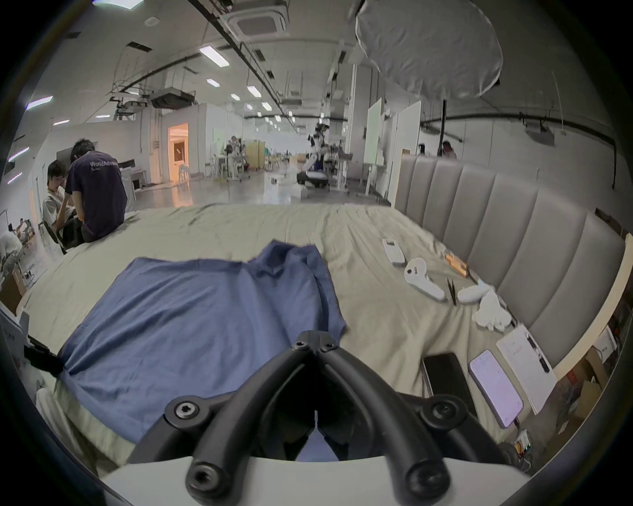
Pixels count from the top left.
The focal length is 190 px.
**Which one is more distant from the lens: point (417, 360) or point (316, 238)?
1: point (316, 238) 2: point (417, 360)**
1: point (316, 238)

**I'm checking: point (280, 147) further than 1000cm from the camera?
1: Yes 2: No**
2: No

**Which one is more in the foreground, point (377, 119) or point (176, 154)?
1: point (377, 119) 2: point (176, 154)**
1: point (377, 119)

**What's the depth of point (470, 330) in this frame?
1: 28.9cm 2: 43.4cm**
1: 28.9cm

